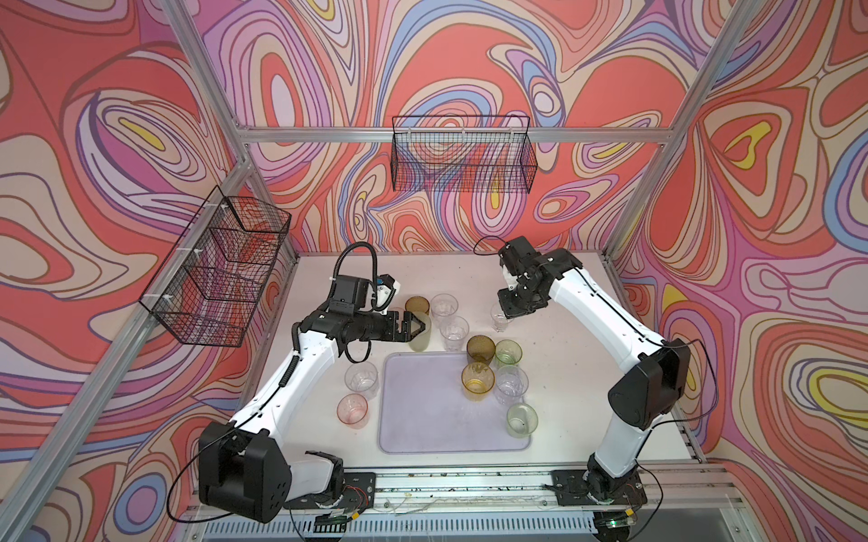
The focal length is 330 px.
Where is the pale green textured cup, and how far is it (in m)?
(522, 418), 0.847 m
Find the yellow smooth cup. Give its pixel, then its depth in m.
(477, 379), 0.916 m
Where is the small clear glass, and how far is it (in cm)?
(491, 421), 85.6 cm
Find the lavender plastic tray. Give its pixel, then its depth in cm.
(425, 407), 87.0 cm
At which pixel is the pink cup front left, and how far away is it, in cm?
(352, 409), 86.0 cm
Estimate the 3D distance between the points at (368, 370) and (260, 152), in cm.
69.7
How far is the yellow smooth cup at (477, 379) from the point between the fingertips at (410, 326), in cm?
26.2
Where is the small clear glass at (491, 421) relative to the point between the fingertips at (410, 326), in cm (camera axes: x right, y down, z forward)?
20.4, 25.0, 5.2
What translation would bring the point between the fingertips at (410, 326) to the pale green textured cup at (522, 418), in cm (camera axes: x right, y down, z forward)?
28.2, 24.0, 4.3
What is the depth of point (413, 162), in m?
1.006
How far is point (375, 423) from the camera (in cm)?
84.6
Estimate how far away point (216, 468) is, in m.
0.405
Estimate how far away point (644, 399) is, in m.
0.469
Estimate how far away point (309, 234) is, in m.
1.201
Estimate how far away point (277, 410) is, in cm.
43.9
